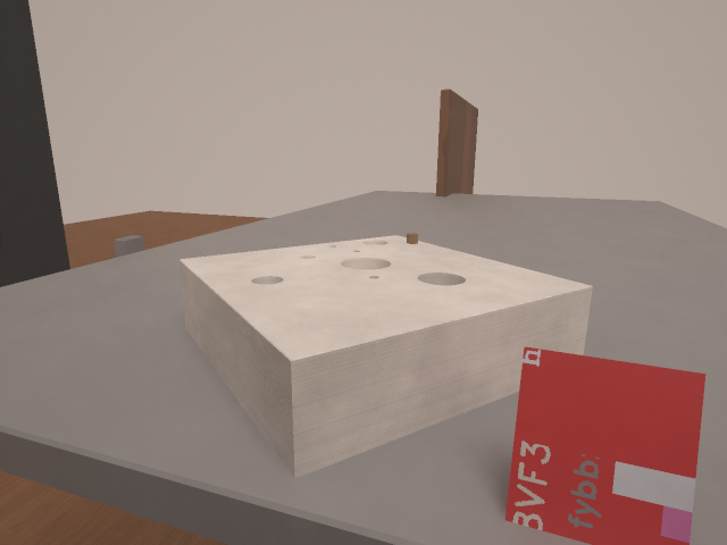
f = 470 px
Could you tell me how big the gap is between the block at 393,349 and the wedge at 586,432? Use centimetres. approximately 5.5 cm
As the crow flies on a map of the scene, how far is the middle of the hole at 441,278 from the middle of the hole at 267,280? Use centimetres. approximately 11.8 cm
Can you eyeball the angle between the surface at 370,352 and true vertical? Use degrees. approximately 0°
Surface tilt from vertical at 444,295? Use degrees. approximately 90°
